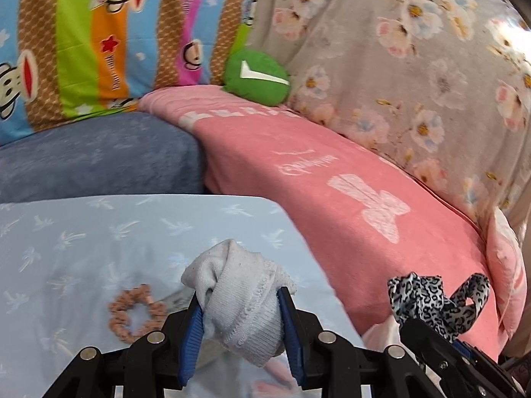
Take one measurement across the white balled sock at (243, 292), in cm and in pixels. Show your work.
Physical size: about 4.6 cm
Endpoints: (217, 341), (263, 257)
Size in the image = sqrt((263 - 217)^2 + (341 - 257)^2) = 96 px
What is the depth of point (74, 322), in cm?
21.2
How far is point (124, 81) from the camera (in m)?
0.668
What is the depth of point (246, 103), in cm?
92.7
